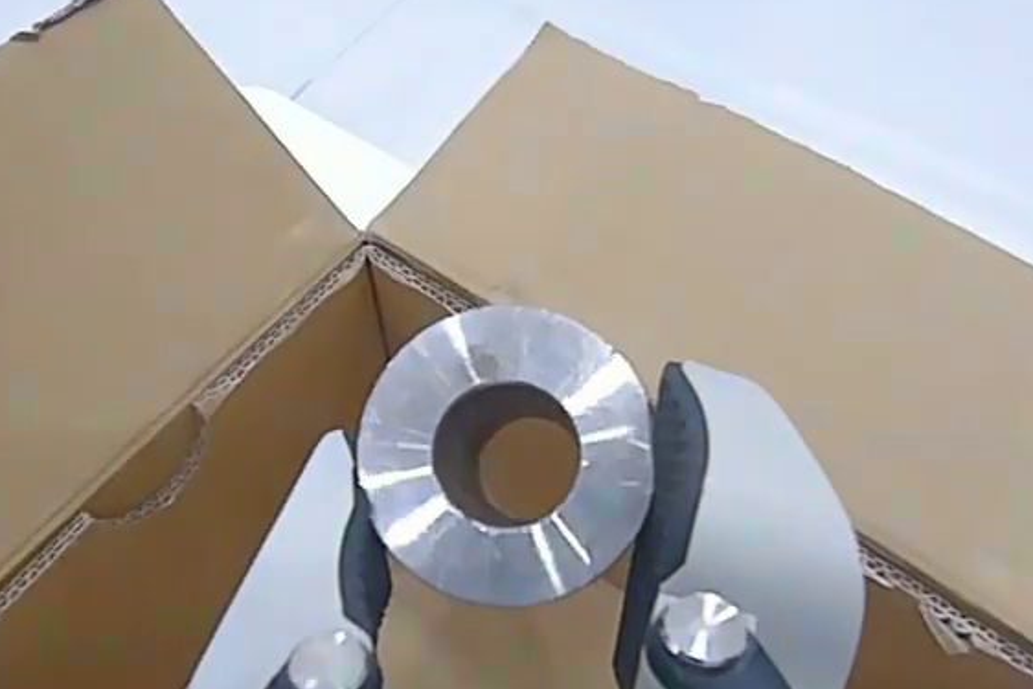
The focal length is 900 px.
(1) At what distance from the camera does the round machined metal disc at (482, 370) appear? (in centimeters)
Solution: 11.1cm.
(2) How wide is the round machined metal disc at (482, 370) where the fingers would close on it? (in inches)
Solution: 1.4in.
